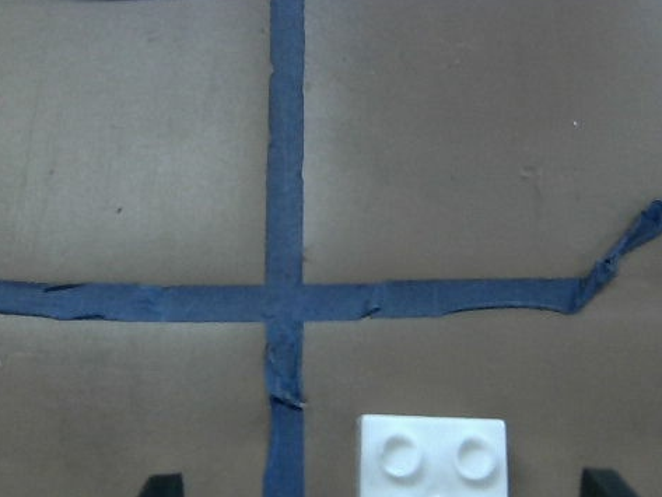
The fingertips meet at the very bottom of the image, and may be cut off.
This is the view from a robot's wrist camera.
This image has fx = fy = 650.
(1) what's the side-to-side gap from the fingers to the block
Measure in m. Digits only. Use signs: + is left.
Solution: -0.011
(2) Tell me the up/down offset of the block relative to the end effector's line of sight in the wrist image. Measure in m. Digits only. Positive means down.
Solution: -0.012
